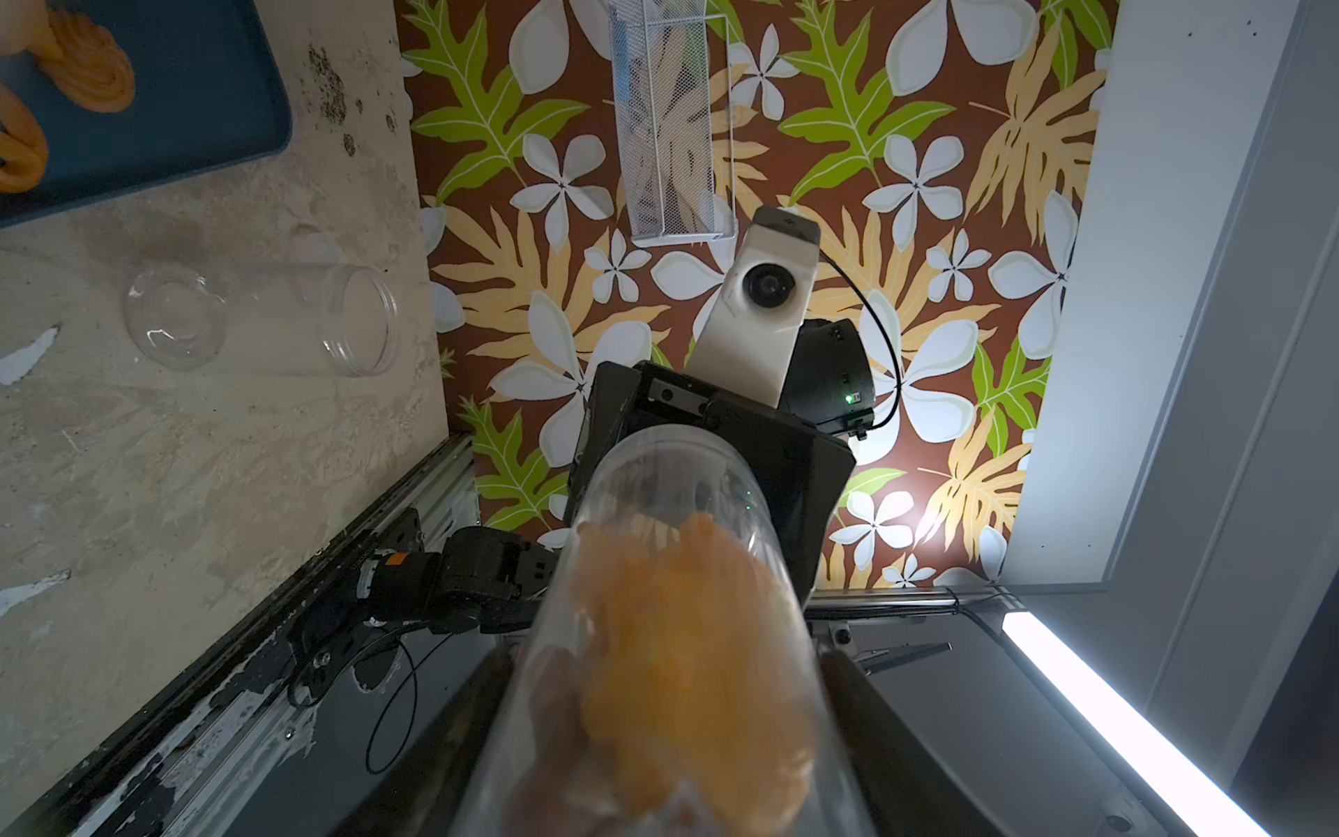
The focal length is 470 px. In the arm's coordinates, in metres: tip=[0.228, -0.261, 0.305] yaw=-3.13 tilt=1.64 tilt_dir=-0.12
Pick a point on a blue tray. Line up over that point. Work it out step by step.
Blue tray: pixel (203, 88)
Going straight down, the gripper lands: left of the image
Gap right in the image ≈ -0.329 m (measured parallel to the ground, though from here the point appears right of the landing spot)
Gap up in the image ≈ -0.088 m
Image right, in the arm's axes = (cos(yaw), sin(yaw)) = (cos(-3.13), sin(-3.13)) = (-1.000, -0.012)
Image up, in the arm's axes = (-sin(yaw), cos(yaw)) = (0.012, -1.000)
Move = gap right * image right + gap up * image up = -0.329 * (-1.000, -0.012) + (-0.088) * (0.012, -1.000) = (0.328, 0.092) m
New position = tip + move = (0.228, -0.261) + (0.328, 0.092) = (0.556, -0.169) m
Distance to move = sqrt(0.328^2 + 0.092^2) = 0.341 m
Already lined up (within 0.02 m)? 0.341 >= 0.02, so no
